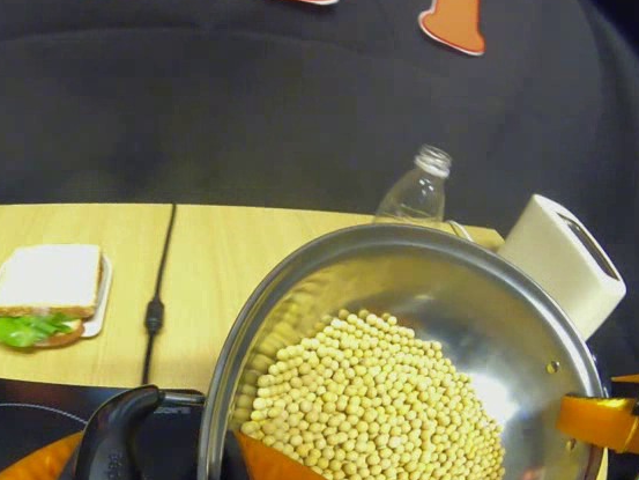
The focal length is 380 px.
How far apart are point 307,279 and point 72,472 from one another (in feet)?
0.483

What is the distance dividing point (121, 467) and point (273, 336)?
0.112m

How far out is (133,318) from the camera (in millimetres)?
336

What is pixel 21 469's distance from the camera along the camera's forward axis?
6.7cm

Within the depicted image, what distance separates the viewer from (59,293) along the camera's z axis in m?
0.282

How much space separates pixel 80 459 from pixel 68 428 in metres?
0.130

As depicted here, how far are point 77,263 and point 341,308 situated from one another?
0.286 meters

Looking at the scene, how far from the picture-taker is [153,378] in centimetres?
28.7

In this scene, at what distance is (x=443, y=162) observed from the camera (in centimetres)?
35.7

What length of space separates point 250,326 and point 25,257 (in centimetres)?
33.2

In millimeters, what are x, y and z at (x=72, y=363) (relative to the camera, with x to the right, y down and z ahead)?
(-219, 132, 265)

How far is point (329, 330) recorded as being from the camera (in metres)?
0.227

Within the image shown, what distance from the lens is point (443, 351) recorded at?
0.844 ft

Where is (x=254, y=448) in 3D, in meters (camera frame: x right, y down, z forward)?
(-0.016, 0.083, 0.113)

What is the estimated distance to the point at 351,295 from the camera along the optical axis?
0.233 meters

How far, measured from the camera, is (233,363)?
129 millimetres

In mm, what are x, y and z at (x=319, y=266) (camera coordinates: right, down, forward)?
(0, 16, 197)

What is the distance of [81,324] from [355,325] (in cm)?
25.0
